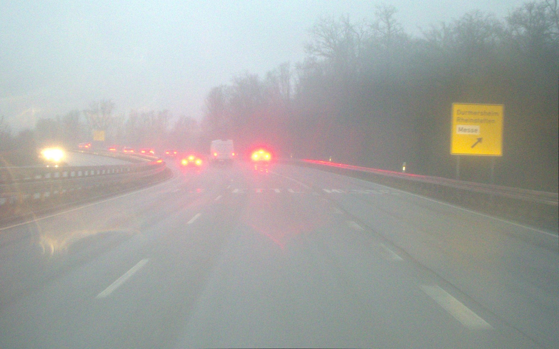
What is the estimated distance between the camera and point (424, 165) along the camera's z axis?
43.9 meters

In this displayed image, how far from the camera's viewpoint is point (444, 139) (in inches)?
1720

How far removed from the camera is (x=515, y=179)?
43.3 meters

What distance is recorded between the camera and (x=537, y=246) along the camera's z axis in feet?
141

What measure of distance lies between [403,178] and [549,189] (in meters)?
6.31

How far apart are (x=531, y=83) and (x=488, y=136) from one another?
2886mm

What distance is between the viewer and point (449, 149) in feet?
143

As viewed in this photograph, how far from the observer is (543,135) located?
141ft

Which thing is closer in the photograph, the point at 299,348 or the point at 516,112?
the point at 299,348

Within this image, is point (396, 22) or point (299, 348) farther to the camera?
point (396, 22)

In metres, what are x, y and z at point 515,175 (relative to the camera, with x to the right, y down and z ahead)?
(10.33, 0.21, 43.28)

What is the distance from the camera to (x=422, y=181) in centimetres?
4400

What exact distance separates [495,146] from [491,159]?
59cm

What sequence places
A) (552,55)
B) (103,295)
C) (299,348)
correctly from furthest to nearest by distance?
(552,55) > (103,295) > (299,348)

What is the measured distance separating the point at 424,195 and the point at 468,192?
1925 millimetres

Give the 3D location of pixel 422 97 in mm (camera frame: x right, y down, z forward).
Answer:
(6350, -3216, 43721)

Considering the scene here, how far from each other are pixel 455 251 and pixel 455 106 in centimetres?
626

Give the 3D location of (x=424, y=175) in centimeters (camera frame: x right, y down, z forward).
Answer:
(644, 18, 4388)

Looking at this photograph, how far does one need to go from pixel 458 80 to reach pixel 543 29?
4150 millimetres

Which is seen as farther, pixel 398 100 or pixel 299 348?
pixel 398 100

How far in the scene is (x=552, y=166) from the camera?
42937 mm

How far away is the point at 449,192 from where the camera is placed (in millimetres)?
43686

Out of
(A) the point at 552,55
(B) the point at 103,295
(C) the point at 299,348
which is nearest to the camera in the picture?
(C) the point at 299,348
